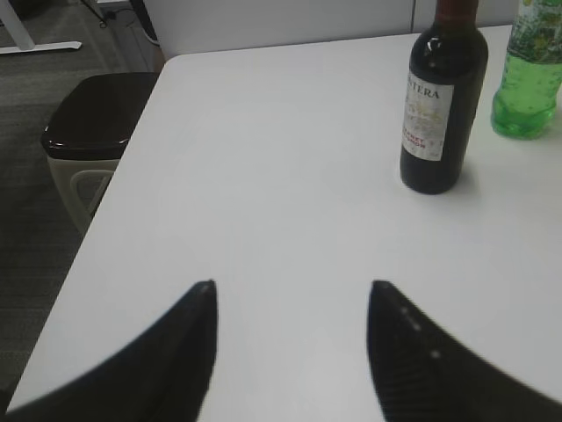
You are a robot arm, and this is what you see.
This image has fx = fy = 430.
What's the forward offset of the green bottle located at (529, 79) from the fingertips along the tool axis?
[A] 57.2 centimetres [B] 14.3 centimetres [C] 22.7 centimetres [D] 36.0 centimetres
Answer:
[D] 36.0 centimetres
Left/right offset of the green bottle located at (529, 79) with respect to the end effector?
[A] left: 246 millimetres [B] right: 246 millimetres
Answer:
[B] right: 246 millimetres
